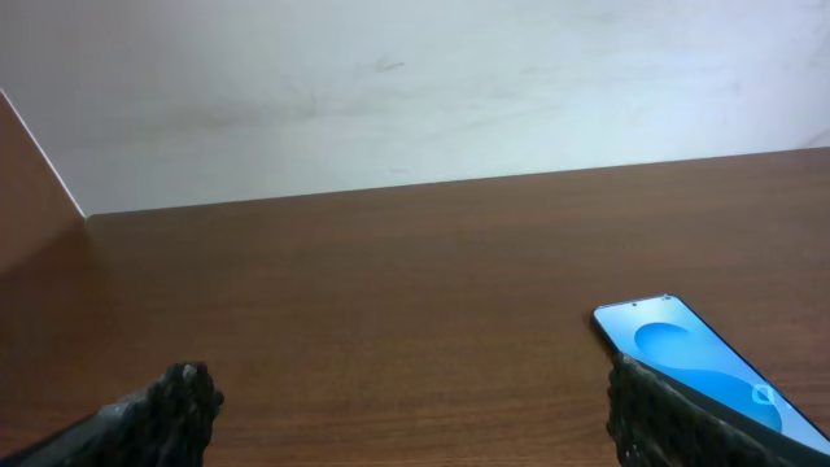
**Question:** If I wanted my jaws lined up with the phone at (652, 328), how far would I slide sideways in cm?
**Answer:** right by 17.9 centimeters

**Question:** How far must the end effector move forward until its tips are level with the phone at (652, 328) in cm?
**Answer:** 18.2 centimeters

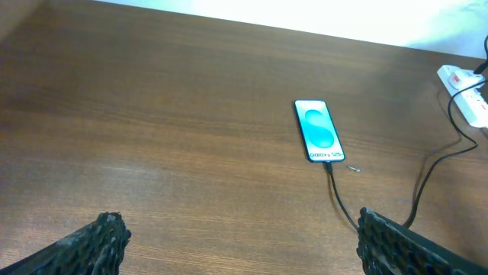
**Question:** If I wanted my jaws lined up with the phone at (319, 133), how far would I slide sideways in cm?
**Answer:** right by 15.3 centimeters

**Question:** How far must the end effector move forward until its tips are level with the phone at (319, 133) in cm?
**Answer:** 39.4 centimeters

